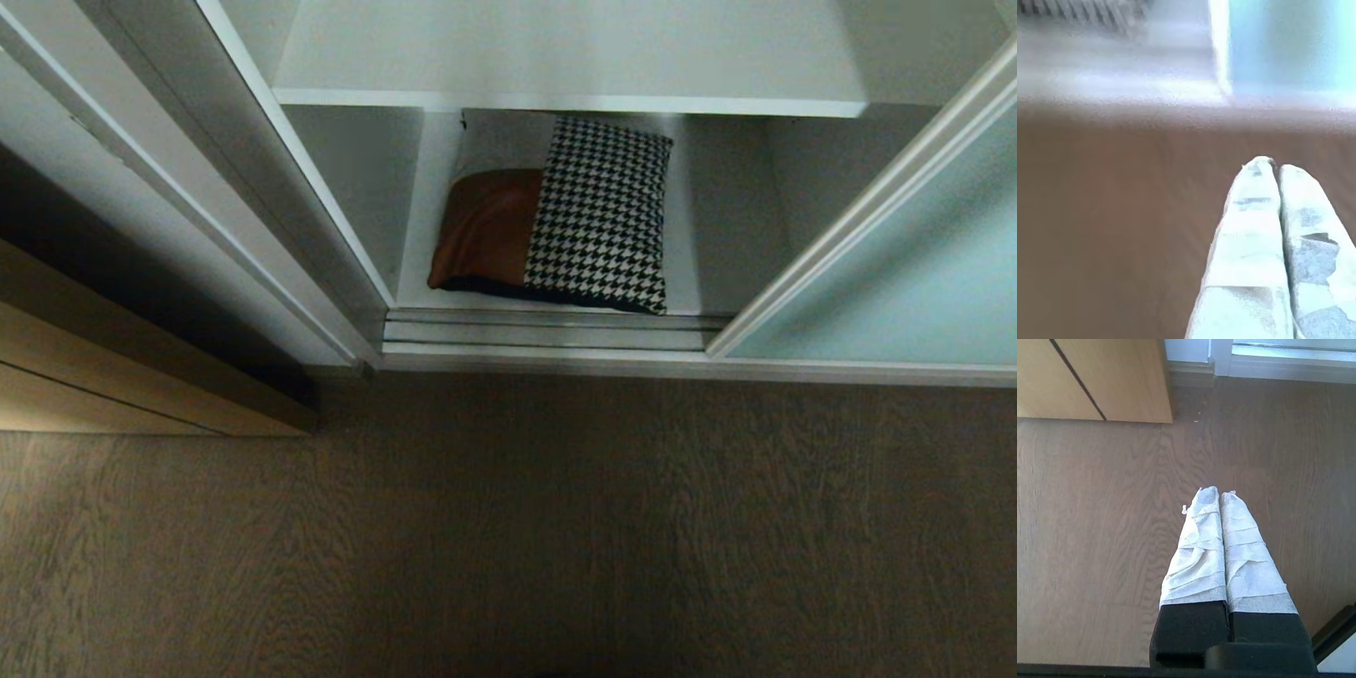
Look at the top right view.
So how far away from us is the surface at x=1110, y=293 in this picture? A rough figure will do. 82 cm
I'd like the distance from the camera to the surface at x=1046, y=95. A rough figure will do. 85 cm
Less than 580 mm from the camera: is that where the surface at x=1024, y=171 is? no
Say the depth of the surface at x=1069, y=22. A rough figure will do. 76 cm
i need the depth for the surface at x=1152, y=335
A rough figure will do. 79 cm
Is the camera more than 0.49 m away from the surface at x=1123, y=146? yes
